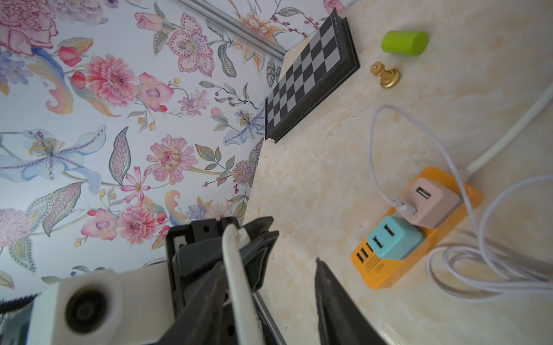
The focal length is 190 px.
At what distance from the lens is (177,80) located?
2.045 feet

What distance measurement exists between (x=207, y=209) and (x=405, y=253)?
63.7 cm

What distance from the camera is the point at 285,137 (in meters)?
0.574

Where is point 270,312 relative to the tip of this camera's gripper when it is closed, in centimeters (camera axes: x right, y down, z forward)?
(0.1, 28.3, 37.4)

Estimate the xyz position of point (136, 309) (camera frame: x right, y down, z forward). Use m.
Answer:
(-0.087, 0.088, 0.127)

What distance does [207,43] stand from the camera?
2.129 feet

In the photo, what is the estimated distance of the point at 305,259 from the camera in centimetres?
40.2

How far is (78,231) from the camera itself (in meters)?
0.554

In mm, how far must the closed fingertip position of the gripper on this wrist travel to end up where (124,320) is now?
100

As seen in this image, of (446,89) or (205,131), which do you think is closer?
(446,89)

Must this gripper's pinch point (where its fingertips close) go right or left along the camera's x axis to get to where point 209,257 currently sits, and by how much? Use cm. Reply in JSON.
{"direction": "left", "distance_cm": 4.3}

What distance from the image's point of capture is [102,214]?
22.67 inches

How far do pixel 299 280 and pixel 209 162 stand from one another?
47.3cm

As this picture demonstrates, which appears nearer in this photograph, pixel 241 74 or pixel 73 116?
pixel 73 116

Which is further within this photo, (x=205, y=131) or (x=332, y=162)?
(x=205, y=131)

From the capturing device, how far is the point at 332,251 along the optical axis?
348mm

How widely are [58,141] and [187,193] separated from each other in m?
0.353

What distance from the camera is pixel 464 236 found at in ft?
0.681

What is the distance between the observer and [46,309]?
88 millimetres

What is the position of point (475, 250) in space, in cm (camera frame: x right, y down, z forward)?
(20.1, 7.8, 18.8)

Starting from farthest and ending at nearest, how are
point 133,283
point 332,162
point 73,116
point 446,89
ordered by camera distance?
point 73,116, point 332,162, point 446,89, point 133,283

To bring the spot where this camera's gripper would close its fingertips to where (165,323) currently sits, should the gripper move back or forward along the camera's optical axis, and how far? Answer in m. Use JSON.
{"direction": "forward", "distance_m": 0.041}

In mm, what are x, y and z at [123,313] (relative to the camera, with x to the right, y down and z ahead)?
(-90, 85, 119)

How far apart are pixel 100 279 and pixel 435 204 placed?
0.838 ft

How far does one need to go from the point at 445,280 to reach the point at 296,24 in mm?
652

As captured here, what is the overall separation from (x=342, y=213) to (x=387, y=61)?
0.840 ft

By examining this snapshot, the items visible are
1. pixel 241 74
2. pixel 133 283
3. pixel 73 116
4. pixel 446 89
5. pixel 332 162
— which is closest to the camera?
pixel 133 283
